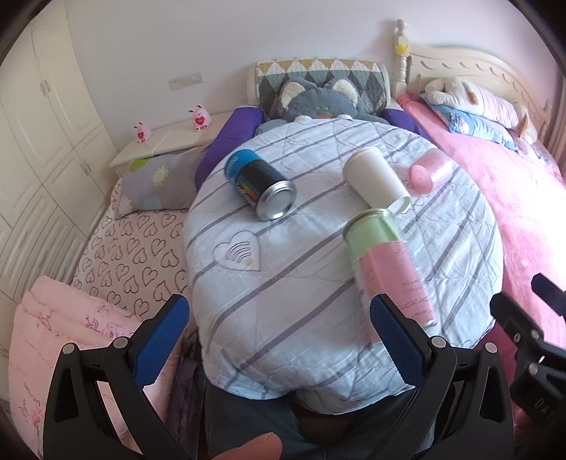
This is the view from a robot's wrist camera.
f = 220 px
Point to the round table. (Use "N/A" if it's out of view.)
[283, 301]

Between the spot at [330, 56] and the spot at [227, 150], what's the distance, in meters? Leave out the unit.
0.853

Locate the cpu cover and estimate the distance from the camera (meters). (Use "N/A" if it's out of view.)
N/A

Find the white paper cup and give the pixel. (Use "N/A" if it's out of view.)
[375, 179]

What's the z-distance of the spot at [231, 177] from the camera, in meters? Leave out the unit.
0.315

